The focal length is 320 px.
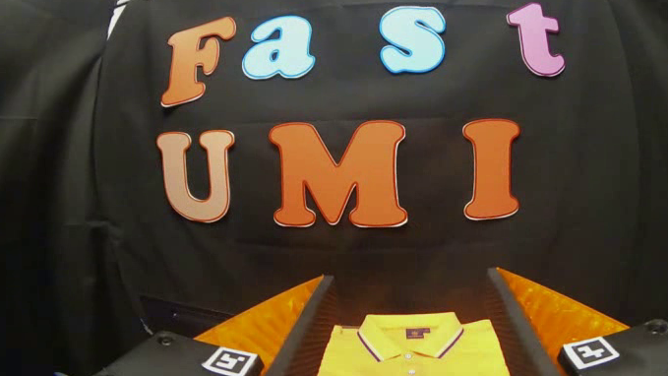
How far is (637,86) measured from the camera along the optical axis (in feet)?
2.185

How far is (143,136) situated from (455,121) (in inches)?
38.94

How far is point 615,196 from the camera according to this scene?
2.355 feet

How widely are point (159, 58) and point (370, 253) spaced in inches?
38.91

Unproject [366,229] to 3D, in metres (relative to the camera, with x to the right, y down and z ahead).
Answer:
(0.082, 0.127, 0.831)

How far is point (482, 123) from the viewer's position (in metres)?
0.771

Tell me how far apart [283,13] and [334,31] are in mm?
194

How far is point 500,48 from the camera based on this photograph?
0.751m

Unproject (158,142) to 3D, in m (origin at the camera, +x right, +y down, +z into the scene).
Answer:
(-0.575, -0.136, 0.897)

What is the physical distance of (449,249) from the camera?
805 mm

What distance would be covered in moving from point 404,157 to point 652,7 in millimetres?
1135

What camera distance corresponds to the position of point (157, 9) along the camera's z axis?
35.09 inches

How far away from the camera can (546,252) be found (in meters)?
0.761

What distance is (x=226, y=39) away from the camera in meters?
0.860

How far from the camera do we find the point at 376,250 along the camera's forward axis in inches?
32.73

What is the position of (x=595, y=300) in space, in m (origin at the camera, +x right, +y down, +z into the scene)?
(0.828, 0.500, 0.734)

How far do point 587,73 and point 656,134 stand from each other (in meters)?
0.357

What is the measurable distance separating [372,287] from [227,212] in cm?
46.5
